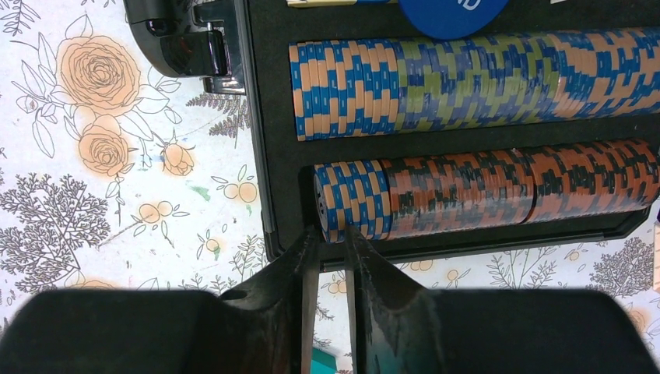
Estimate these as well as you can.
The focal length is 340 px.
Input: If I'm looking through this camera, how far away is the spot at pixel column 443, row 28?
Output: 128 mm
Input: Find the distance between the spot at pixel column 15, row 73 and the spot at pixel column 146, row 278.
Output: 132 mm
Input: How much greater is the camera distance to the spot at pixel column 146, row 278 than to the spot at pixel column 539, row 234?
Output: 38 mm
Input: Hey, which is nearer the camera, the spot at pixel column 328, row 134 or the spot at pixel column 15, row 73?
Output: the spot at pixel column 328, row 134
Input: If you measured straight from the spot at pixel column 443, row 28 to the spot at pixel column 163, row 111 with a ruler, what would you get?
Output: 148 mm
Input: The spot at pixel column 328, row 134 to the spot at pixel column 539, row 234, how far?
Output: 128 mm
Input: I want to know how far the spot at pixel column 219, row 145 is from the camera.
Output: 195 mm
